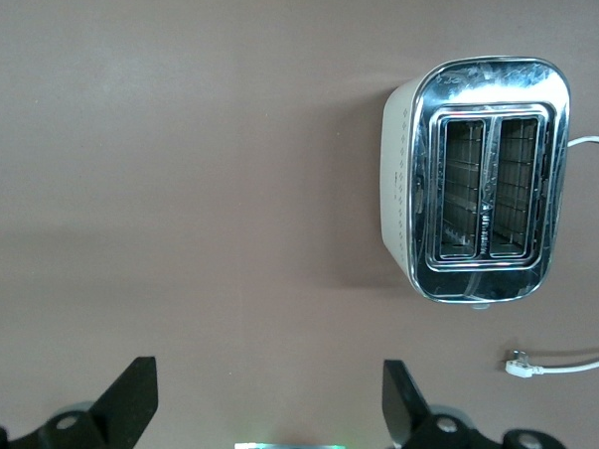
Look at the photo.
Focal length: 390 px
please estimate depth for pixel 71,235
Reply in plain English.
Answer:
It's roughly 587 mm from the lens.
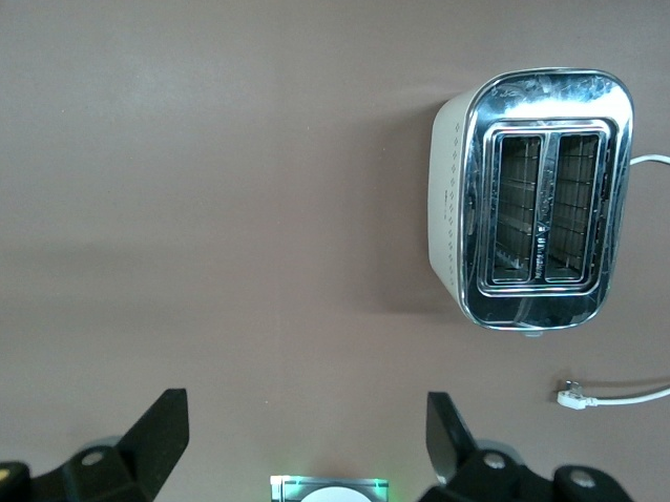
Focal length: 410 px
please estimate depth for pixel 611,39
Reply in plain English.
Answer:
It's roughly 508 mm from the lens.
